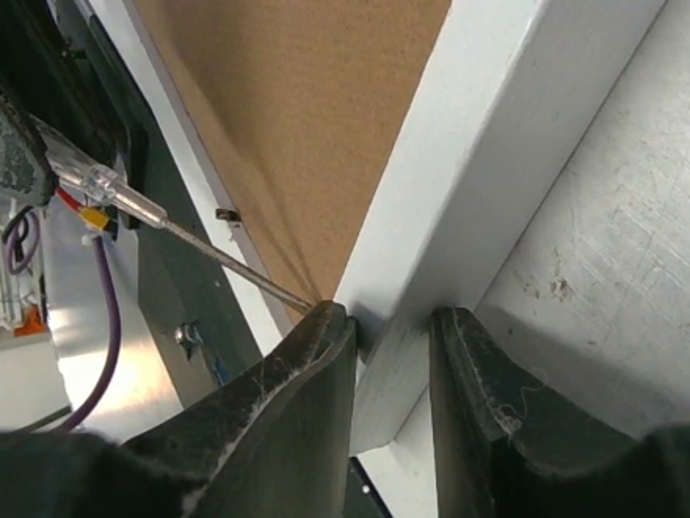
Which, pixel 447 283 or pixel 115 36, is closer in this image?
pixel 447 283

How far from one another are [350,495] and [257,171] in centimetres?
10.9

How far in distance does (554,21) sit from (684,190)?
0.034 meters

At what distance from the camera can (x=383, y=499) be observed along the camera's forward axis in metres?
0.208

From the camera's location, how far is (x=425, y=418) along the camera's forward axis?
17.6 centimetres

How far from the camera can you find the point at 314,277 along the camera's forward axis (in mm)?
187

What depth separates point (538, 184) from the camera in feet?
0.398

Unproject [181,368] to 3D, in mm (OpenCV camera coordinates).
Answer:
(-86, 58, 374)

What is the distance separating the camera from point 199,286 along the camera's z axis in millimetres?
329

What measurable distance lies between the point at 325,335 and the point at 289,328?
0.092 meters

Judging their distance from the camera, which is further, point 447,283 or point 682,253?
point 447,283

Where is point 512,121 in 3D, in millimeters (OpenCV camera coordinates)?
(26, -22, 105)

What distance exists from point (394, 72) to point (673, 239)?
0.214ft

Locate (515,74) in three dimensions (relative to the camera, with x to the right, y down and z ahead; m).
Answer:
(0.025, -0.027, 0.097)

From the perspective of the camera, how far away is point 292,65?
17.5cm

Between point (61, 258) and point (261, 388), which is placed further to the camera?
point (61, 258)

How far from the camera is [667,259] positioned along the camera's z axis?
10.6 centimetres

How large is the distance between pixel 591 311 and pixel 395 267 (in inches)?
1.47

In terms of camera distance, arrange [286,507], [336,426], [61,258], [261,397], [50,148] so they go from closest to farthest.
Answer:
[286,507]
[261,397]
[336,426]
[50,148]
[61,258]

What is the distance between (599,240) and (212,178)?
0.149 m

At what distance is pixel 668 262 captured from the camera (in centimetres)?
10.6

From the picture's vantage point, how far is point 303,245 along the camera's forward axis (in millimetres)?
189

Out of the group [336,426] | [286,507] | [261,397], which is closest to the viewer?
[286,507]
